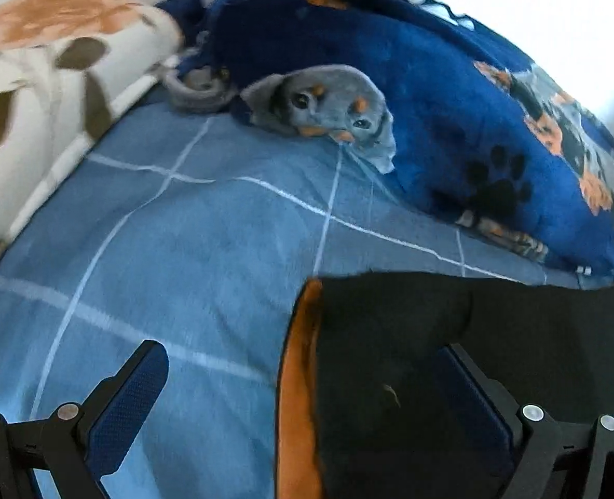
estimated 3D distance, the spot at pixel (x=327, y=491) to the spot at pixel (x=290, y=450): 2.8 cm
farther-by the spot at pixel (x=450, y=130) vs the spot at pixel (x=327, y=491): 10.8 cm
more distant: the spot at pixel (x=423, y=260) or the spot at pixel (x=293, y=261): the spot at pixel (x=423, y=260)
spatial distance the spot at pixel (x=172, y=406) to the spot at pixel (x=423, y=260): 19.9 cm
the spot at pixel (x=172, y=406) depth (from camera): 13.2 cm
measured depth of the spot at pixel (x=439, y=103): 21.8 cm
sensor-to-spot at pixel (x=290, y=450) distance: 12.0 cm
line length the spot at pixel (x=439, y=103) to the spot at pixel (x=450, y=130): 2.4 cm
